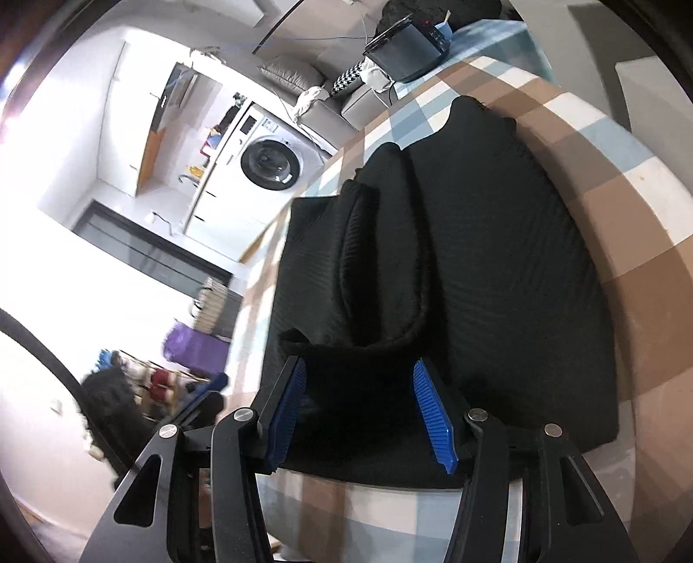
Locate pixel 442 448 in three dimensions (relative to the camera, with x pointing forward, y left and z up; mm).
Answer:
(73, -28, -49)

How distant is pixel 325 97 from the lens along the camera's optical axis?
1.37m

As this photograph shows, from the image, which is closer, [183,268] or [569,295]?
[569,295]

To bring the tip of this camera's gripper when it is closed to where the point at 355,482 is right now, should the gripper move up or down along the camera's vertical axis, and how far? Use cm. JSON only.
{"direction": "down", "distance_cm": 9.0}

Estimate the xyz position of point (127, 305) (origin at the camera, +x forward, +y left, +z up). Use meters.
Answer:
(1.555, 1.837, -0.069)

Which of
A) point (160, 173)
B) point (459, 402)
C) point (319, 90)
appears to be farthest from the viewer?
point (160, 173)

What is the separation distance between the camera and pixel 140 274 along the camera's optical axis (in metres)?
1.73

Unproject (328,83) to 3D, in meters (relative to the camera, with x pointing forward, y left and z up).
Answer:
(1.613, 0.214, 1.691)

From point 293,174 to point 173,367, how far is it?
1796 mm

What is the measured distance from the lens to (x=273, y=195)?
2418 millimetres

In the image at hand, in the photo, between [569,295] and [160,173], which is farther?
[160,173]

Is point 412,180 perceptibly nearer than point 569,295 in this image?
No

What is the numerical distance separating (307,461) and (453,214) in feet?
0.74

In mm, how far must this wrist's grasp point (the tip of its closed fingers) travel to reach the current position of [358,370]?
15

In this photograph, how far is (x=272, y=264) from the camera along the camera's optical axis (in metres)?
0.52

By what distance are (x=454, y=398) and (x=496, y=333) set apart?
0.208ft

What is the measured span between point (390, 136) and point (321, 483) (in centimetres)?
47.6

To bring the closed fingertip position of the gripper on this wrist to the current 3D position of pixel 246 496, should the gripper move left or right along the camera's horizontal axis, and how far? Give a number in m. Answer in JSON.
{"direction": "left", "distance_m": 0.026}

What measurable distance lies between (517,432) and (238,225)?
3214mm

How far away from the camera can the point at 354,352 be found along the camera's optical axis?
0.14m

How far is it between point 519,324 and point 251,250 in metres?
3.43

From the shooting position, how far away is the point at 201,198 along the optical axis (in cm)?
247.9

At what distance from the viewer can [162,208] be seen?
111.35 inches

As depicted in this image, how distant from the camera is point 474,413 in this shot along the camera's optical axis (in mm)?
76

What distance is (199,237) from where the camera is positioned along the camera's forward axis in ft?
9.90

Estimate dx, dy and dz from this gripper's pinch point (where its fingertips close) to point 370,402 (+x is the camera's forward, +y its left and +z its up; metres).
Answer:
(0.028, -0.008, -0.029)

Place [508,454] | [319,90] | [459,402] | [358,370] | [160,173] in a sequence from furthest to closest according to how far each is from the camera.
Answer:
[160,173], [319,90], [358,370], [459,402], [508,454]
